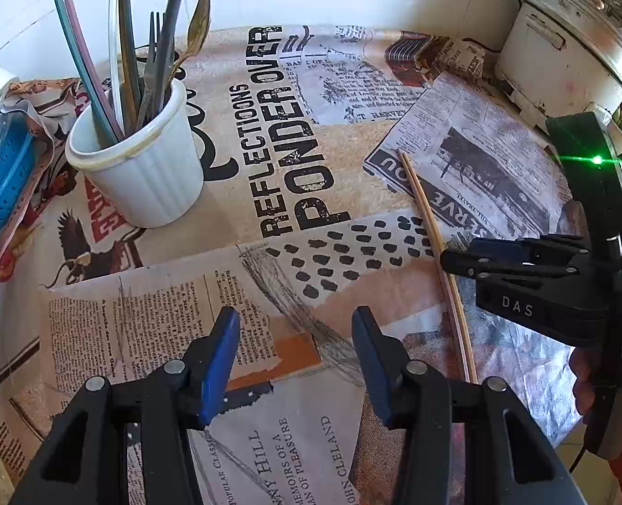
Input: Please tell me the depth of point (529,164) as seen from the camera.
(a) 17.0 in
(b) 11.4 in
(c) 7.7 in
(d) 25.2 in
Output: (b) 11.4 in
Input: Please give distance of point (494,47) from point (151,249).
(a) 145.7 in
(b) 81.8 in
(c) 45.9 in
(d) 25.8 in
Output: (d) 25.8 in
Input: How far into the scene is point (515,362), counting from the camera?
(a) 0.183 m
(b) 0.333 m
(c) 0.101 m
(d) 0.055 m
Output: (a) 0.183 m
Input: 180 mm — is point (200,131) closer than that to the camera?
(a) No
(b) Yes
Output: (a) No
